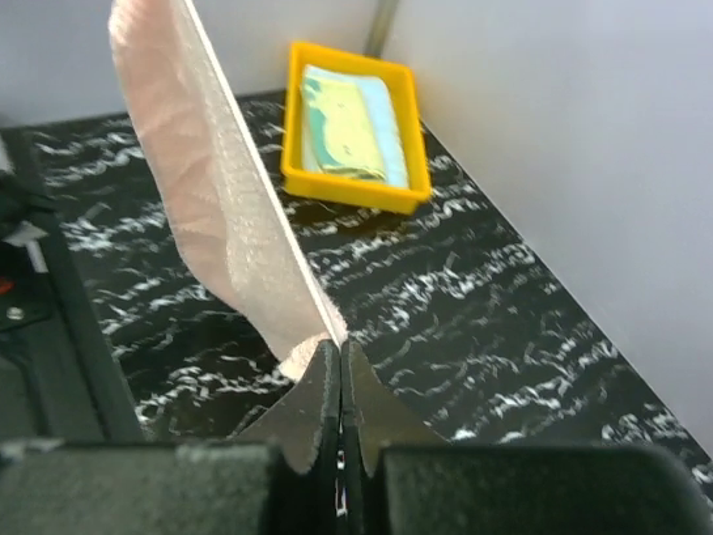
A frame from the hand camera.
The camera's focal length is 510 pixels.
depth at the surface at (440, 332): 768mm.
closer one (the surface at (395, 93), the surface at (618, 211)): The surface at (618, 211).
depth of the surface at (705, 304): 715mm.
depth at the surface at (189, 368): 632mm.
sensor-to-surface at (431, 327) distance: 769mm.
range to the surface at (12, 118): 822mm.
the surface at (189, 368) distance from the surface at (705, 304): 705mm.
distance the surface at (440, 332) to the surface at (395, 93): 537mm.
